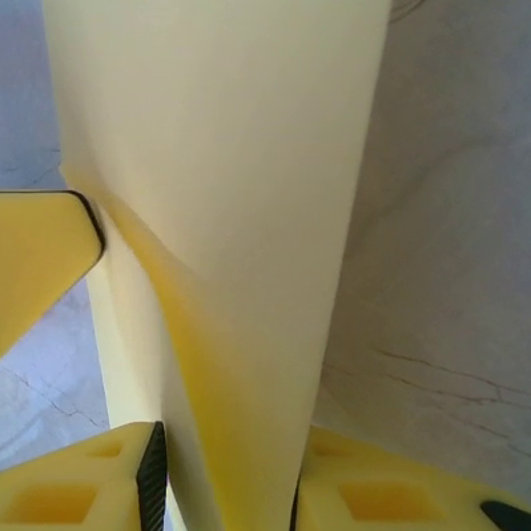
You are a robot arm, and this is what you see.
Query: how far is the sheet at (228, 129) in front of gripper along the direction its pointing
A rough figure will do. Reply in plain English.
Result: Roughly 1 centimetre.
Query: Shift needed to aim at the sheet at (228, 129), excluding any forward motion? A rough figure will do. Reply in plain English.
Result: 0 centimetres to the right and 5 centimetres up, then it's aligned.
